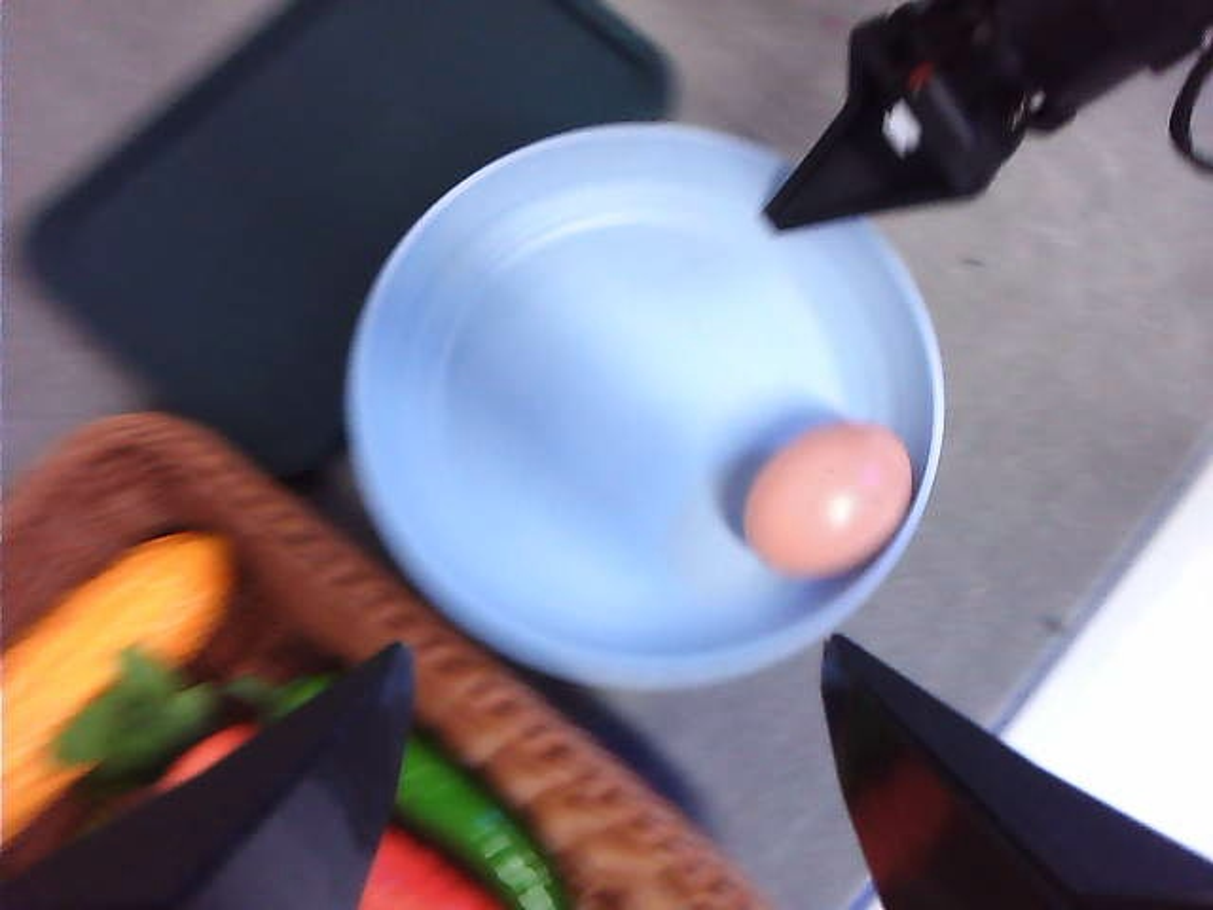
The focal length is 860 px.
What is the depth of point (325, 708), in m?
0.103
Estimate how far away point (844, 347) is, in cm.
36.9
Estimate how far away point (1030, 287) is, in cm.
39.8
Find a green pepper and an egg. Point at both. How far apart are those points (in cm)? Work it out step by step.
Green pepper: at (444, 800), depth ≈ 29.6 cm
Egg: at (827, 501), depth ≈ 30.9 cm
Offset in the image plane ≈ 16.8 cm
Depth offset = 30.9 − 29.6 = 1.3 cm
Distance = √(offset in the image plane² + depth offset²) = √(16.8² + 1.3²) = 16.9 cm
